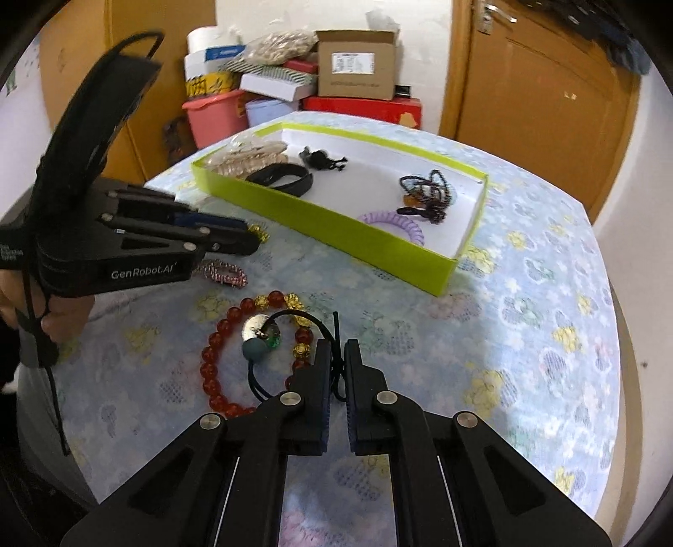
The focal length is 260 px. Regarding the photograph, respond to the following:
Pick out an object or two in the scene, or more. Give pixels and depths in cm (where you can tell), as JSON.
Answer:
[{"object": "bead charm", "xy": [257, 347], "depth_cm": 12.5}, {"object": "red bead bracelet", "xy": [219, 366]}, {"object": "pink sparkly hair clip", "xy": [223, 272], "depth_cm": 16.6}, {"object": "green-walled box", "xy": [337, 223], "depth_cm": 16.4}]

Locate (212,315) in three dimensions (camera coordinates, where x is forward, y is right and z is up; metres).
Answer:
(0.148, -0.076, -0.021)

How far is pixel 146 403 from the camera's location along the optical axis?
0.11 m

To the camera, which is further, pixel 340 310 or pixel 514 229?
pixel 514 229

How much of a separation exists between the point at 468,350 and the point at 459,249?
0.08 metres

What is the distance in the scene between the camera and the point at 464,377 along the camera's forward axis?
0.397 ft

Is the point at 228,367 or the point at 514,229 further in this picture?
the point at 514,229

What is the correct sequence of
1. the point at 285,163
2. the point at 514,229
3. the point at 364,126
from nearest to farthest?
the point at 514,229, the point at 285,163, the point at 364,126

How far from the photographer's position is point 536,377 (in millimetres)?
115

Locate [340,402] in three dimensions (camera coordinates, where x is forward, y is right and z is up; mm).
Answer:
(116, 2, -58)

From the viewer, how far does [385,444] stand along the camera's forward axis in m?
0.06

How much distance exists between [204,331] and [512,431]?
186mm

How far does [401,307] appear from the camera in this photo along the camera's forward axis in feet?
0.50

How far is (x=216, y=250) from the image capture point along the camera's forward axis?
15.1cm

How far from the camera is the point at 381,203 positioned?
218mm

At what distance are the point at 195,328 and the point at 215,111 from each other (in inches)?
34.42

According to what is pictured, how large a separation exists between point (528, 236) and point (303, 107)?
0.82 meters

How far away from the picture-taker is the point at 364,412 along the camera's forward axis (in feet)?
0.23
